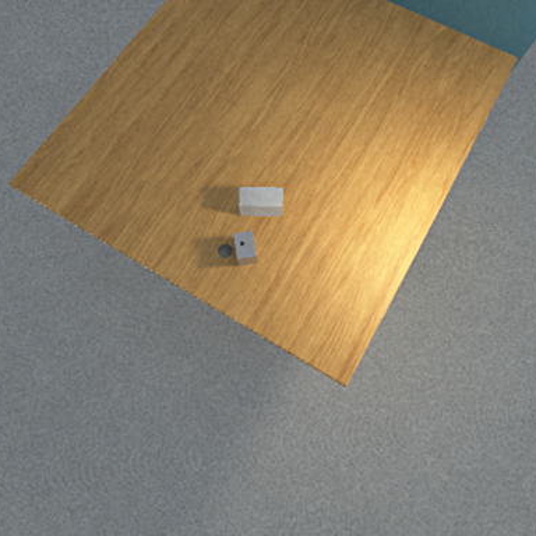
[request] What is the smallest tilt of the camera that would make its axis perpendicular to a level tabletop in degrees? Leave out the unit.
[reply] 16
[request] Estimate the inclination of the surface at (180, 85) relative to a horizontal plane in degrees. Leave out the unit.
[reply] 0
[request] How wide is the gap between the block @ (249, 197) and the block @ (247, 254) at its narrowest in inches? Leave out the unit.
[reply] 2.7
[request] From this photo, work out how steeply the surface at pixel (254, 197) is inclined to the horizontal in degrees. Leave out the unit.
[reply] 0
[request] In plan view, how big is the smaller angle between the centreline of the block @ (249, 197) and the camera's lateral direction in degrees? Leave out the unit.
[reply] 1
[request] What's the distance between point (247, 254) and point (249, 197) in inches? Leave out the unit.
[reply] 6.3
